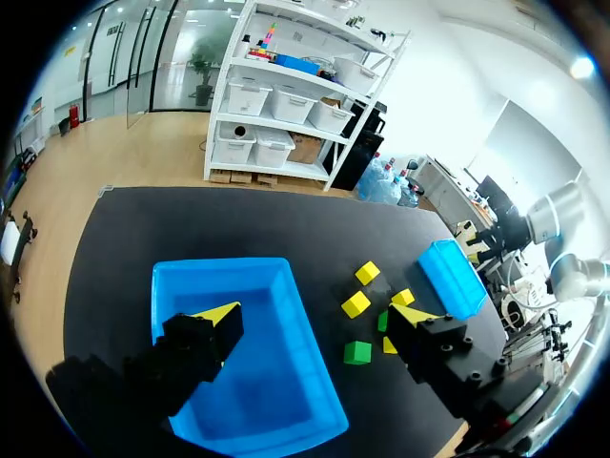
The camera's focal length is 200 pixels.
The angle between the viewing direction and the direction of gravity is 48 degrees.
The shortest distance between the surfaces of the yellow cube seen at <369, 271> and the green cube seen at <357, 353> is 12.5 cm.
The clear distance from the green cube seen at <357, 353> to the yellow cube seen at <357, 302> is 5.0 cm.
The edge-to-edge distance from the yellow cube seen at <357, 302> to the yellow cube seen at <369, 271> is 4.8 cm.
